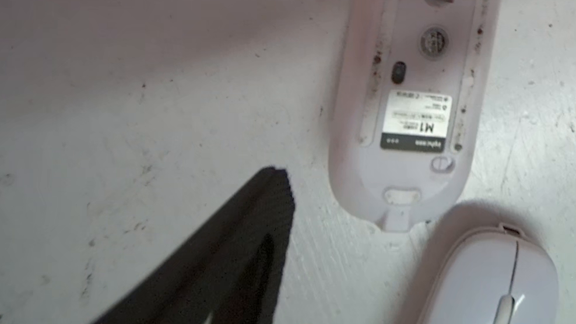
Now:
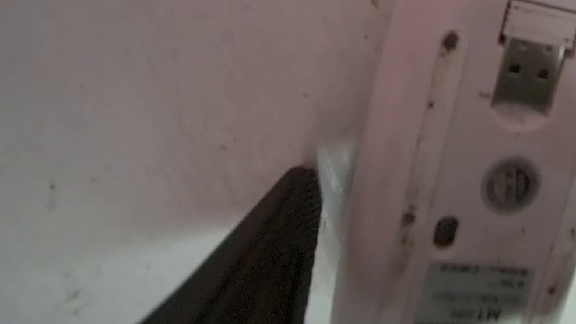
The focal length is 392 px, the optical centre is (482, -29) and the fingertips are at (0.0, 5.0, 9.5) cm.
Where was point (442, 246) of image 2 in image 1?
[397, 80]
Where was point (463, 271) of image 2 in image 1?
[409, 96]
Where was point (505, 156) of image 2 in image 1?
[430, 24]
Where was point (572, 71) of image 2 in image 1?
out of view
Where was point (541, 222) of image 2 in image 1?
[453, 65]
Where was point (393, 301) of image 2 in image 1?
[369, 113]
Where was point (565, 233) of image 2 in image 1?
[468, 72]
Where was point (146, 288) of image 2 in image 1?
[197, 162]
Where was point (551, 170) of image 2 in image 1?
[456, 33]
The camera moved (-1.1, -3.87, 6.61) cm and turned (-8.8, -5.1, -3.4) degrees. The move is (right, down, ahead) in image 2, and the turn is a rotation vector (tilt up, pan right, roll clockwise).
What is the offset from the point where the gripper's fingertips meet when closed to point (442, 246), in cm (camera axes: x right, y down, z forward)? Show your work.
Same point in image 1: (397, 80)
Lens distortion: small
Corrected for the turn = (397, 80) rotated by (8.8, 5.1, 3.4) degrees = (431, 12)
Parallax in y = 12 - 246 = -234 px
Pixels from centre = 12 - (-29) = 41 px
Depth = (focal length · move down - pixels from centre · move ahead) / parallax = (392 · (-3.87) - 41 · 6.61) / (-234) = (-1517.04 - 271.01) / (-234) = -1788.05 / (-234) = 7.6 cm
Right of the camera ≈ -0.8 cm
Down from the camera ≈ 5.1 cm
From the fingertips = (right, down, depth) - fingertips = (-0.8, 5.1, 7.6) - (0.0, 5.0, 9.5) = (-0.8, 0.1, -1.9) cm
Would closing now pinch that exact spot? yes
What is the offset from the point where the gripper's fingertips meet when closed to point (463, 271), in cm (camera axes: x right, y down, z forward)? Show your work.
Same point in image 1: (409, 96)
Lens distortion: small
Corrected for the turn = (409, 96) rotated by (8.8, 5.1, 3.4) degrees = (441, 28)
Parallax in y = 28 - 271 = -243 px
Pixels from centre = 28 - (-29) = 57 px
Depth = (focal length · move down - pixels from centre · move ahead) / parallax = (392 · (-3.87) - 57 · 6.61) / (-243) = (-1517.04 - 376.77) / (-243) = -1893.81 / (-243) = 7.8 cm
Right of the camera ≈ -0.4 cm
Down from the camera ≈ 5.6 cm
From the fingertips = (right, down, depth) - fingertips = (-0.4, 5.6, 7.8) - (0.0, 5.0, 9.5) = (-0.4, 0.6, -1.7) cm
Would closing now pinch that exact spot? yes
